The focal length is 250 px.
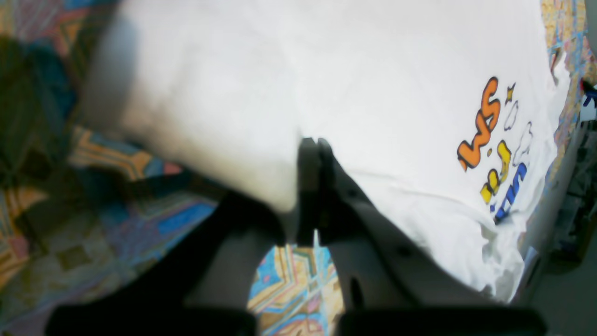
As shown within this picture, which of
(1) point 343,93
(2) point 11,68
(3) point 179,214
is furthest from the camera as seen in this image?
(1) point 343,93

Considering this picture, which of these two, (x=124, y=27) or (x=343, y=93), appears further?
(x=343, y=93)

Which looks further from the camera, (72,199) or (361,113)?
(361,113)

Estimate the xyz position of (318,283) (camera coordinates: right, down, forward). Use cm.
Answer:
(1.0, 7.5, 16.8)

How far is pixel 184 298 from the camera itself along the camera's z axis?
5.1 centimetres

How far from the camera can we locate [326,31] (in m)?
0.12

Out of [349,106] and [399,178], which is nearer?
[349,106]

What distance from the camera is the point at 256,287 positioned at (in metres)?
0.14

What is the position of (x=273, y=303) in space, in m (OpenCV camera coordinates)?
(-0.018, 0.077, 0.146)

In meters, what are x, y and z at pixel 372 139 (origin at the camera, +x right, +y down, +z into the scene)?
(0.041, -0.019, 0.153)

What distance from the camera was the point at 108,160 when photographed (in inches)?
3.22

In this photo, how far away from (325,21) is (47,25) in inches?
3.82

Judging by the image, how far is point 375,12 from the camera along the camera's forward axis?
5.12 inches

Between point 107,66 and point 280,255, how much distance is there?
4.38 inches

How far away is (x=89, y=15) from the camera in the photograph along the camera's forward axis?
71 mm

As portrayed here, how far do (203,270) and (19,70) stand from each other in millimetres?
73

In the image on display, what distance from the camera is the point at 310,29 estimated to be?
0.11 meters

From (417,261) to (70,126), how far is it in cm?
10.4

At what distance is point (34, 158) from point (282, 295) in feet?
0.42

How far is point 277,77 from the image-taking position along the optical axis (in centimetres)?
10.9

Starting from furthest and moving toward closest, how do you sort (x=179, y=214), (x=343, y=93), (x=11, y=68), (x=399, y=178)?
1. (x=399, y=178)
2. (x=343, y=93)
3. (x=179, y=214)
4. (x=11, y=68)

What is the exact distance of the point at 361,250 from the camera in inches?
2.83

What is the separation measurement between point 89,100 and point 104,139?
0.040 feet
